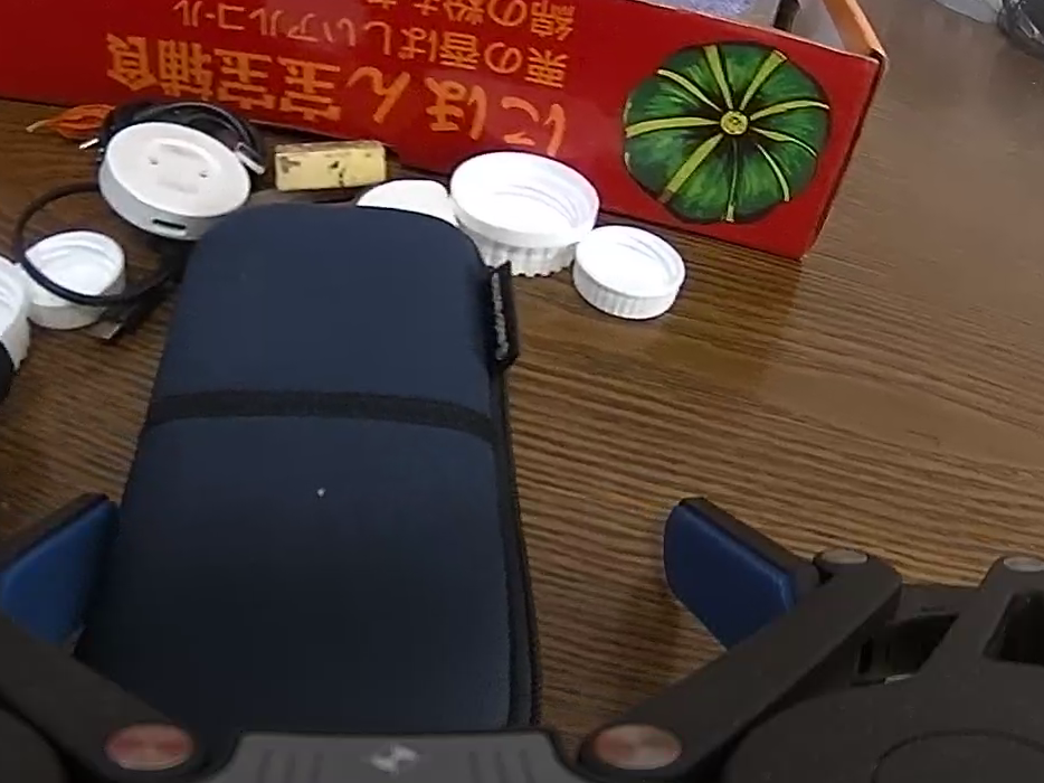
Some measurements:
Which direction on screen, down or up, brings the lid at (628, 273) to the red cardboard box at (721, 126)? up
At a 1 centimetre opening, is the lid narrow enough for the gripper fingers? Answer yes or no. no
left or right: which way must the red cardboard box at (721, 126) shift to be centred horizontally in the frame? left
